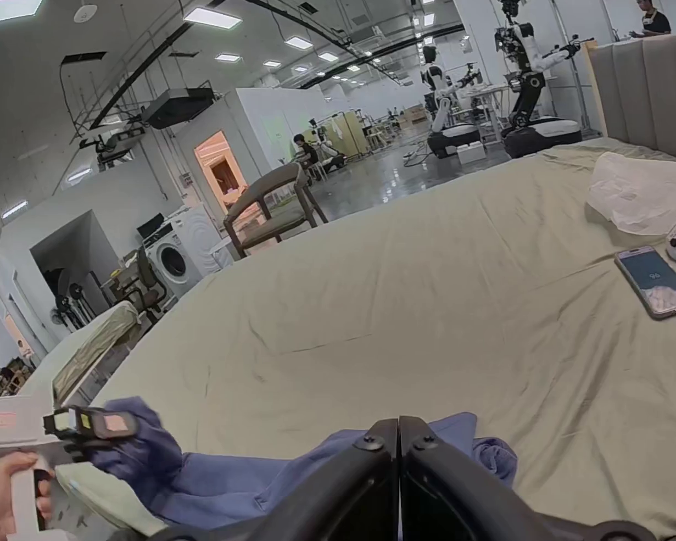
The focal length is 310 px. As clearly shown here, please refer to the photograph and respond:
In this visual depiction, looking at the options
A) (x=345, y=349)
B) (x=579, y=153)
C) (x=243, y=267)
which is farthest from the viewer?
(x=243, y=267)

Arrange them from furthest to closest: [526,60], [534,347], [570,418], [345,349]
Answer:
[526,60], [345,349], [534,347], [570,418]

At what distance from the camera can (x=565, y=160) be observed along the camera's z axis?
2.489 ft

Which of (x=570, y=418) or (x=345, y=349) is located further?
(x=345, y=349)

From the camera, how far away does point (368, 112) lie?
7058 millimetres

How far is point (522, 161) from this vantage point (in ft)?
3.015

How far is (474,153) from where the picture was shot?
10.287 ft

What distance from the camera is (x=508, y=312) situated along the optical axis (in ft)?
1.248

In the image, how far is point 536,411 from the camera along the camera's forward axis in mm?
244

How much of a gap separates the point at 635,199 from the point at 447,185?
69.8cm

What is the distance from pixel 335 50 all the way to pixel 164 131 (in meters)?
4.839

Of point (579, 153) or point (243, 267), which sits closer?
point (579, 153)

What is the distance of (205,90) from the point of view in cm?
662.8

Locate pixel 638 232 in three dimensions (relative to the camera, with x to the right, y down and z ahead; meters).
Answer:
(0.470, -0.071, 0.333)

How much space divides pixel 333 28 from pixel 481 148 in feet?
20.462

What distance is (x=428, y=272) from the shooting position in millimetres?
573

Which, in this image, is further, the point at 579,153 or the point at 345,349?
the point at 579,153

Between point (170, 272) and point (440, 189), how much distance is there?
3.173m

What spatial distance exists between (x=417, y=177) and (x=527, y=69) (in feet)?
6.124

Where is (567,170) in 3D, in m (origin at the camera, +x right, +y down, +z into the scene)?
(0.628, -0.297, 0.683)

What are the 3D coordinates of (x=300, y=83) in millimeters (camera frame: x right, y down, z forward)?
(-1185, -4845, 7280)

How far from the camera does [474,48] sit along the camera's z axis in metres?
4.494

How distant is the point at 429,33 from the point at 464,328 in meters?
8.306
